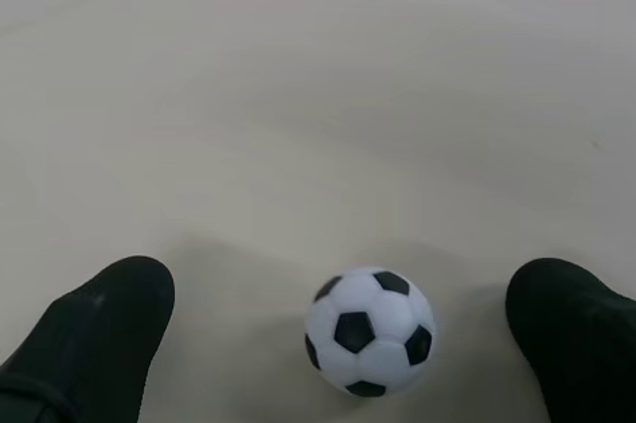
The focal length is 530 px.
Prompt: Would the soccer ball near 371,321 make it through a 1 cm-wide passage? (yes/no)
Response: No.

